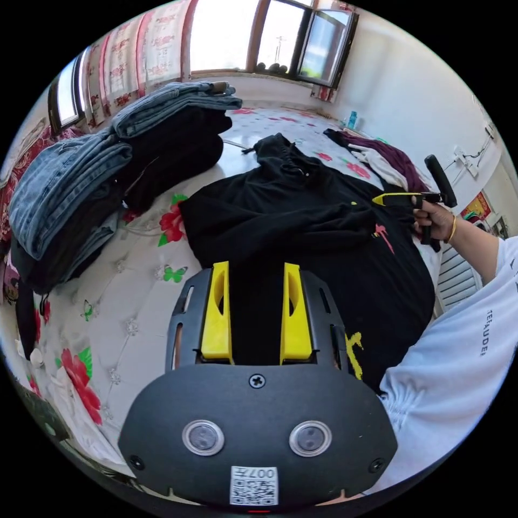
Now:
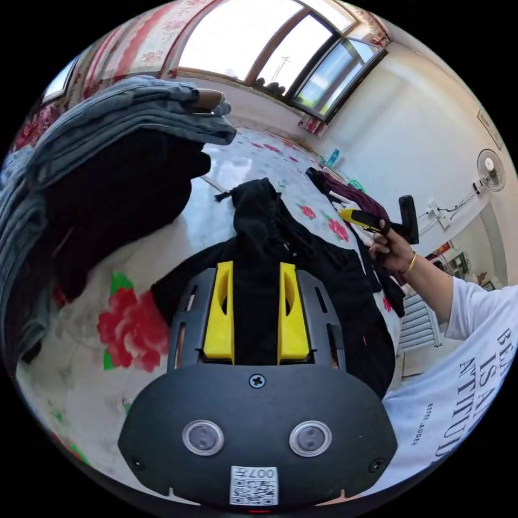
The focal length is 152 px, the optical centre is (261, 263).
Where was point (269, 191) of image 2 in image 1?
[282, 141]
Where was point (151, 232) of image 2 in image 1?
[198, 174]
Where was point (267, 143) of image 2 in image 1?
[283, 116]
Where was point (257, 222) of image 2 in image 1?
[276, 158]
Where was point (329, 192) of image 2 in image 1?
[348, 145]
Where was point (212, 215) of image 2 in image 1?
[242, 161]
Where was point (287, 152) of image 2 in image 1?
[304, 121]
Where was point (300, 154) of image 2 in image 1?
[318, 121]
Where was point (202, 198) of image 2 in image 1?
[233, 154]
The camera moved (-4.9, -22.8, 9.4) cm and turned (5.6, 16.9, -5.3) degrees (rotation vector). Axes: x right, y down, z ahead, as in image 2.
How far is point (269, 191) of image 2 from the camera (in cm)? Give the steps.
Match in image 1: (282, 141)
Lens distortion: too large to triangulate
Depth ~ 51.2 cm
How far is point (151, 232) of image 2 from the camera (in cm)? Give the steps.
Match in image 1: (198, 174)
Lens distortion: too large to triangulate
Depth ~ 32.9 cm
